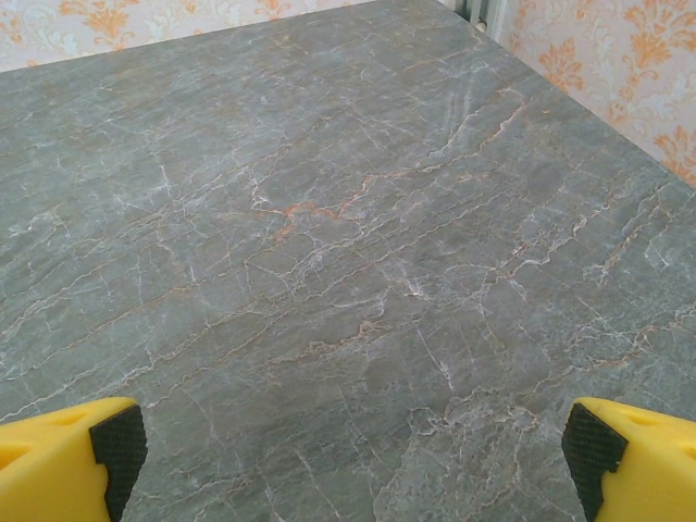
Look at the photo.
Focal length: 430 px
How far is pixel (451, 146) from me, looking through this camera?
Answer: About 26.1 centimetres.
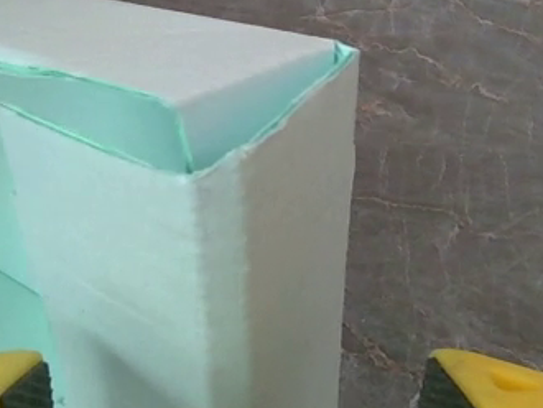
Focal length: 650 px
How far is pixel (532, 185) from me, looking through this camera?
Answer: About 26.5 centimetres.
